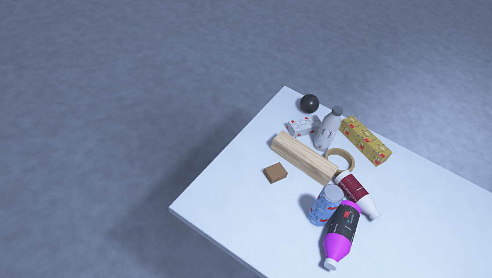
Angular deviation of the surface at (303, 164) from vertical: 0 degrees
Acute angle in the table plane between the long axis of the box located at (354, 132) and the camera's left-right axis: 57 degrees
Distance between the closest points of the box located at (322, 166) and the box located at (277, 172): 3.6 cm
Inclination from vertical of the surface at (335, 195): 90 degrees
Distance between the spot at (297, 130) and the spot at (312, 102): 12.6 cm
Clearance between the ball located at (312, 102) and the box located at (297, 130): 2.0 cm
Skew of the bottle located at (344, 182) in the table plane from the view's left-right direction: 60 degrees
